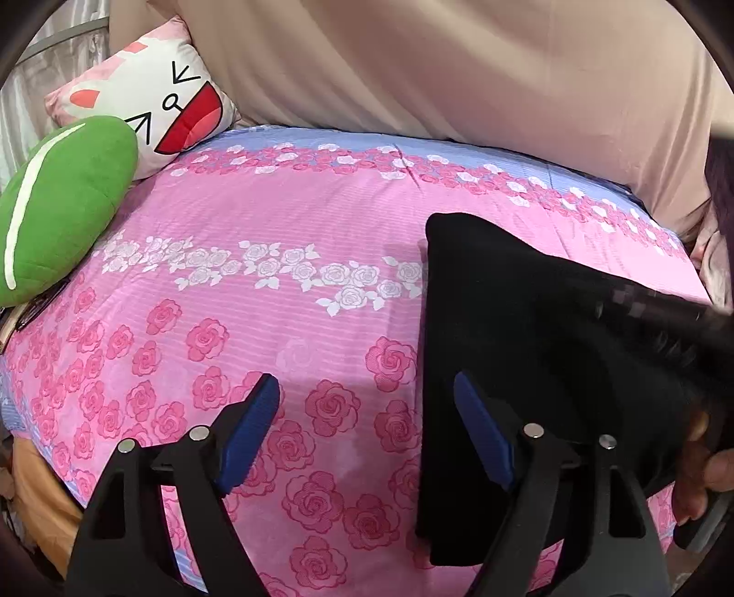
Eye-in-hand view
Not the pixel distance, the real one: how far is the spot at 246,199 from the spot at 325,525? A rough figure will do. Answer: 365 millimeters
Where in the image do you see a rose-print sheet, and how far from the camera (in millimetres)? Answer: 256,216, 308 millimeters
